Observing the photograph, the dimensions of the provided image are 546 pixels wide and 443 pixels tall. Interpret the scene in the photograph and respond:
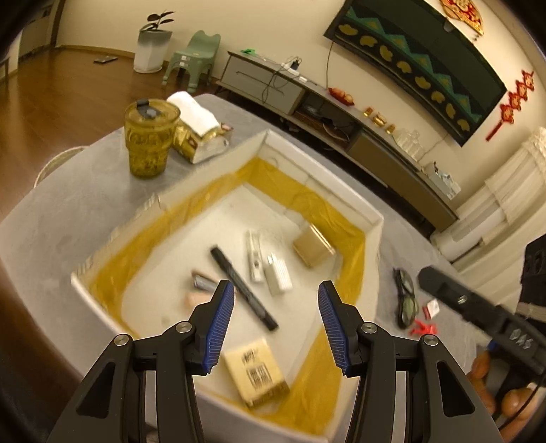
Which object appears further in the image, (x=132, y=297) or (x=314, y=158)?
(x=314, y=158)

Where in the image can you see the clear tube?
(254,256)

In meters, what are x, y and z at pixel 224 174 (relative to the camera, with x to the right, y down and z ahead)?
(-0.061, -0.060, 0.270)

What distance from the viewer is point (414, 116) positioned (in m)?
1.376

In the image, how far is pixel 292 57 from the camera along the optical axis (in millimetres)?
1348

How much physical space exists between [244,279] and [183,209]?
127mm

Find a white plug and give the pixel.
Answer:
(276, 273)

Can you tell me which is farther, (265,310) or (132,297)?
(265,310)

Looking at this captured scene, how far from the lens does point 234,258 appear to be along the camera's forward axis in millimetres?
299

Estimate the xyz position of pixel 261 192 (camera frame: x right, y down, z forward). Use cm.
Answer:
(-2.0, -5.1, 37.6)

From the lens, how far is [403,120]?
1446mm

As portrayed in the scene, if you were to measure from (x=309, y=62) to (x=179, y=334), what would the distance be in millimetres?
1894

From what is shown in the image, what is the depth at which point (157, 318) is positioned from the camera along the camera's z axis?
0.206 m

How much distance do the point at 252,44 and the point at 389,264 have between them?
6.216ft

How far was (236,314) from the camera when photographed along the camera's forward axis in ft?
0.825

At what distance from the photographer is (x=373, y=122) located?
1.516 metres

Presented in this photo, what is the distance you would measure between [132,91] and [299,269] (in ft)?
6.091

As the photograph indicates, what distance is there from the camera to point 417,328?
36.4cm
